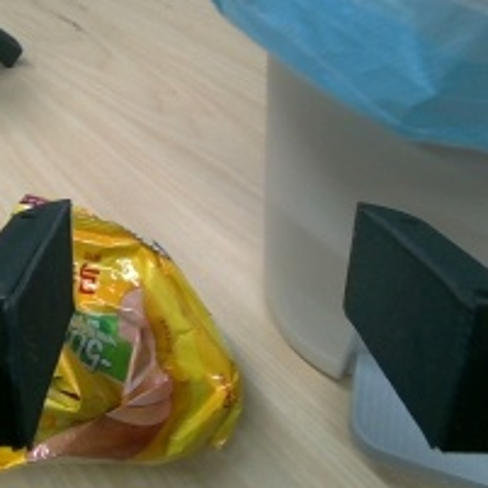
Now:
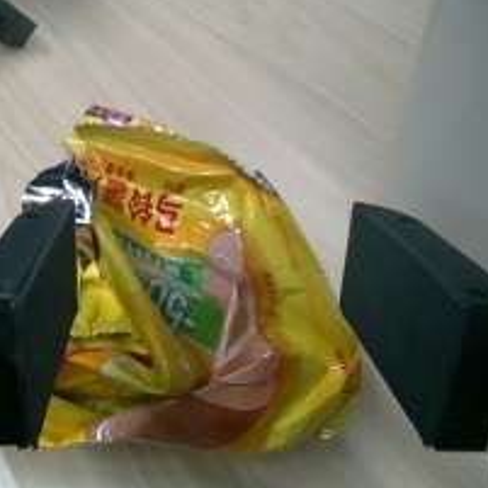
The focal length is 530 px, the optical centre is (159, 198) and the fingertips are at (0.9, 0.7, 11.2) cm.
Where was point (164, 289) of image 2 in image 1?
[83, 337]
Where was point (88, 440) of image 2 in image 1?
[28, 460]
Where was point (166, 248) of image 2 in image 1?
[88, 306]
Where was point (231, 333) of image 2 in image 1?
[136, 367]
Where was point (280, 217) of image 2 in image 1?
[173, 275]
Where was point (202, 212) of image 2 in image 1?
[115, 275]
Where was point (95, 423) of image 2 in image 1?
[31, 445]
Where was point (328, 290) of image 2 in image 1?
[215, 328]
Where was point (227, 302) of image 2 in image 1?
[133, 344]
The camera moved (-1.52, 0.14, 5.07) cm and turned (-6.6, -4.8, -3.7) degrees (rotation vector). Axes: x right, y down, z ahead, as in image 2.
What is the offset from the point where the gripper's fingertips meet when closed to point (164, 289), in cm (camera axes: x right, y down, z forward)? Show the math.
Same point in image 1: (83, 337)
Lens distortion: small
Without the rotation = (83, 337) rotated by (6.6, 4.8, 3.7) degrees = (123, 269)
Parallax in x = 123 - 164 = -41 px
Pixels from centre = 123 - 159 = -36 px
Depth = (focal length * move right - pixels from centre * move ahead) / parallax = (530 * (-1.52) - (-36) * 5.07) / (-41) = (-805.6 - (-182.52)) / (-41) = -623.08 / (-41) = 15.2 cm
Right of the camera = (x - centre x) * depth / focal length = (164 - 159) * 15.2 / 530 = 0.1 cm
Down from the camera = (y - centre y) * depth / focal length = (289 - 198) * 15.2 / 530 = 2.6 cm
From the fingertips = (right, down, depth) - fingertips = (0.1, 2.6, 15.2) - (0.9, 0.7, 11.2) = (-0.8, 1.9, 4.0) cm
Would closing now pinch that exact spot? no
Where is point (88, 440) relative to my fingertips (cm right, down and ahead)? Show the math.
Same point in image 1: (28, 460)
Lens distortion: small
Without the rotation = (28, 460) rotated by (6.6, 4.8, 3.7) degrees = (66, 377)
Parallax in y = 377 - 440 = -63 px
Pixels from centre = 377 - 198 = 179 px
Depth = (focal length * move down - pixels from centre * move ahead) / parallax = (530 * 0.14 - 179 * 5.07) / (-63) = (74.2 - 907.53) / (-63) = -833.33 / (-63) = 13.2 cm
Right of the camera = (x - centre x) * depth / focal length = (88 - 159) * 13.2 / 530 = -1.8 cm
Down from the camera = (y - centre y) * depth / focal length = (440 - 198) * 13.2 / 530 = 6.0 cm
From the fingertips = (right, down, depth) - fingertips = (-1.8, 6.0, 13.2) - (0.9, 0.7, 11.2) = (-2.7, 5.3, 2.0) cm
Would closing now pinch that exact spot? no
